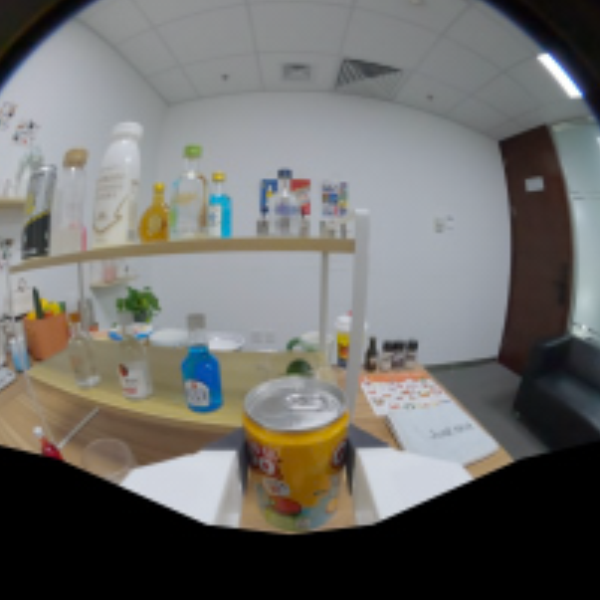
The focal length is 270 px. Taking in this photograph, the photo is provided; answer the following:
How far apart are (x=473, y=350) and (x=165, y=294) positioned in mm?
2994

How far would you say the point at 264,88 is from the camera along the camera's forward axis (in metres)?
1.675

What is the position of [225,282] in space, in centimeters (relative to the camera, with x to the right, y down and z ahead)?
(-58.8, -14.2, 200.3)

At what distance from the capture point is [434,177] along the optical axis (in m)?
1.925

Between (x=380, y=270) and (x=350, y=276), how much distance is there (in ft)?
0.846

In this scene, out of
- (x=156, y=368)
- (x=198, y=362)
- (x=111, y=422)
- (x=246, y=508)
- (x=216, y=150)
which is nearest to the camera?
(x=198, y=362)

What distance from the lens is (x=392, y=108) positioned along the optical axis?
1.796 metres

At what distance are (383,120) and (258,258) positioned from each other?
1.672 m

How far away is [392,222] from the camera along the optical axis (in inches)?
78.08

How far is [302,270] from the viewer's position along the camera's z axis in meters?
2.017

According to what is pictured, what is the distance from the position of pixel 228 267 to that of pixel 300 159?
3.405 feet

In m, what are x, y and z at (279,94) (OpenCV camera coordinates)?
(-0.161, -1.813, 1.746)

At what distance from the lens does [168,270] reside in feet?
6.433

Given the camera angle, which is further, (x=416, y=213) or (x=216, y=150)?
(x=416, y=213)

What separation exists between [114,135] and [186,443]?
0.471m

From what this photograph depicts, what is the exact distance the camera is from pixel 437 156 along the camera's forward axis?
188.9 cm

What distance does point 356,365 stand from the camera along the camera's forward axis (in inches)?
8.22

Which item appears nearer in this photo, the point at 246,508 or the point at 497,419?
the point at 246,508

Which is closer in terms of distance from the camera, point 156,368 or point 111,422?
point 156,368

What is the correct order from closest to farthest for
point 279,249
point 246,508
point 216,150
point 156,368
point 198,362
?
point 279,249, point 198,362, point 246,508, point 156,368, point 216,150

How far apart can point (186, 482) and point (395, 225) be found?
2.200m

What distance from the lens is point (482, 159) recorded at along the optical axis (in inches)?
74.59

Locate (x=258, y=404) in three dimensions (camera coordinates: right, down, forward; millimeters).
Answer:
(-18, 45, 105)
